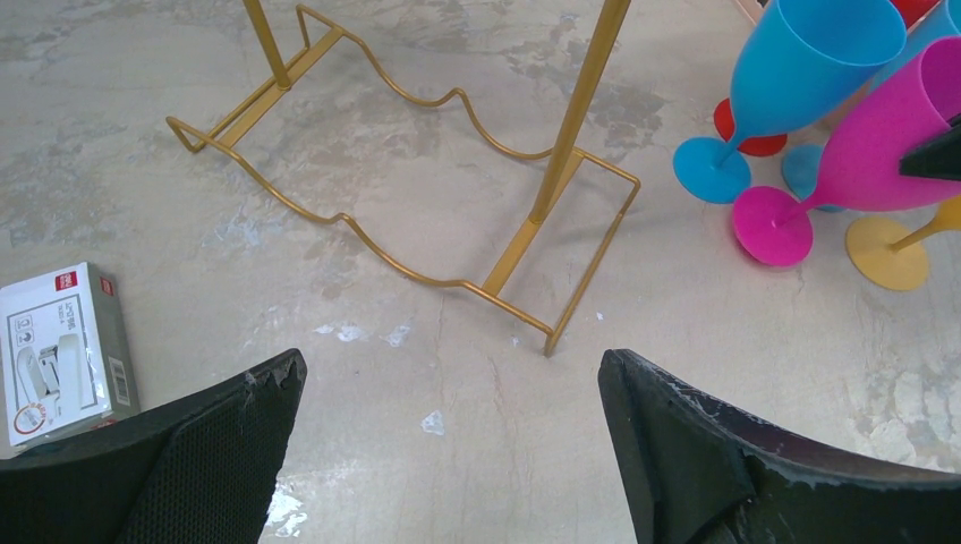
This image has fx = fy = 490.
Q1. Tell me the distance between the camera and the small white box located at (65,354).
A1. 302 mm.

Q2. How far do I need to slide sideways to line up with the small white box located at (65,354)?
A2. Left: 258 mm.

